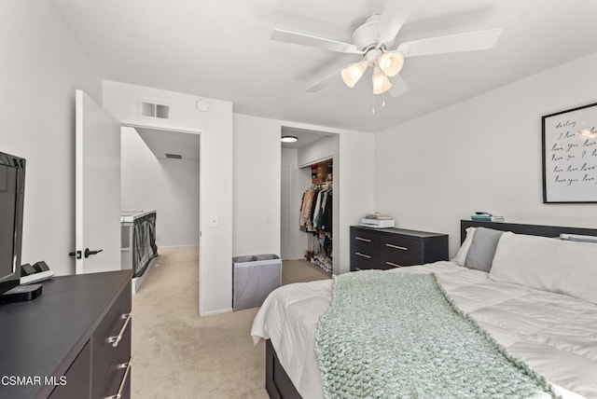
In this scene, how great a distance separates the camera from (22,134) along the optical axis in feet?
3.96

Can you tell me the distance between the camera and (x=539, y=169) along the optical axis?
2.21 metres

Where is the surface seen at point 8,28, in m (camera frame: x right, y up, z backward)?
(-1.25, 0.74, -1.12)

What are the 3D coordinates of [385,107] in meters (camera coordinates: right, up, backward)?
(1.03, 1.08, -3.06)

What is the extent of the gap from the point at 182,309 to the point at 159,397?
1.38 m

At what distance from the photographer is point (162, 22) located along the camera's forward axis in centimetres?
162

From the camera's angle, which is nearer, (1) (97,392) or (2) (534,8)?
(1) (97,392)

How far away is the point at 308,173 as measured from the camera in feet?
17.9

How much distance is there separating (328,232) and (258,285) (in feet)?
6.22

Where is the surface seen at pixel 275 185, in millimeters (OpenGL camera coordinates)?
(-306, 194, -3480)

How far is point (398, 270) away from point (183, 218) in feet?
19.2

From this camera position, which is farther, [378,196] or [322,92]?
[378,196]

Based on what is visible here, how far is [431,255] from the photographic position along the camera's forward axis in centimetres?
284

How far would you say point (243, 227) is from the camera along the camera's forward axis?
11.0 ft

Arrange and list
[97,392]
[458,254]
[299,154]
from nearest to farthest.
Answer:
[97,392] < [458,254] < [299,154]

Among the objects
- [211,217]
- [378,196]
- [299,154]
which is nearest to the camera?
[211,217]

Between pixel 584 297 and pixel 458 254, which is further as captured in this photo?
pixel 458 254

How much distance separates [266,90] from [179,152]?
3768 mm

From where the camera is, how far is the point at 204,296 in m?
2.79

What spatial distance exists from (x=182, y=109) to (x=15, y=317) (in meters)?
2.38

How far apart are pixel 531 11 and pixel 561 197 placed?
1.41 m

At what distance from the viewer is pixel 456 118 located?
2.89 metres

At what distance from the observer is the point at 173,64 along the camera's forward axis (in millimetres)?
2117
